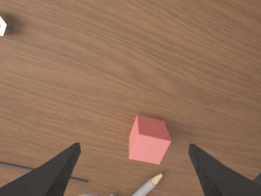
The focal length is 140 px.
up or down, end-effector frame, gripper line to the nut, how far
3.8 inches up
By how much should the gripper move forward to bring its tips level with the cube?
~2.7 inches
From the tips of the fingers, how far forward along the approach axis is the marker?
~4.3 inches
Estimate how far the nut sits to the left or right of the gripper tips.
6.1 inches left
